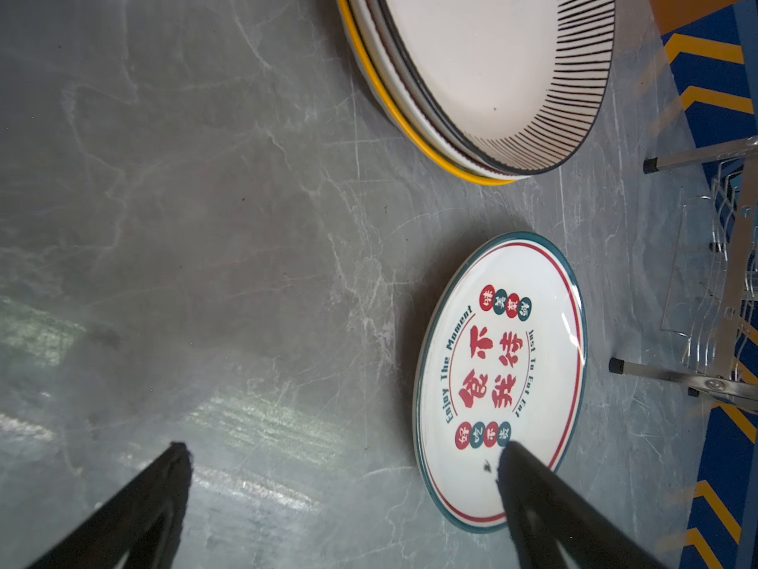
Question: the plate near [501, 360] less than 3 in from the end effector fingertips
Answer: no

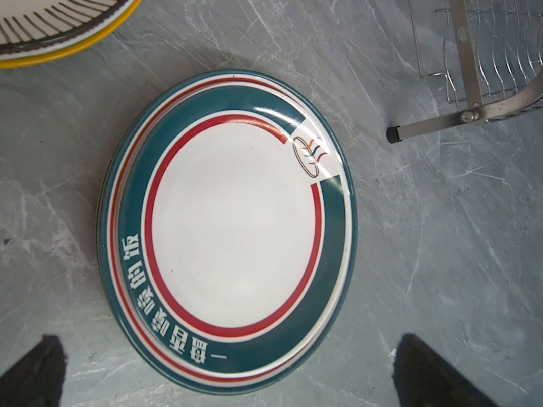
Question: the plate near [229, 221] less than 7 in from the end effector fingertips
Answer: yes

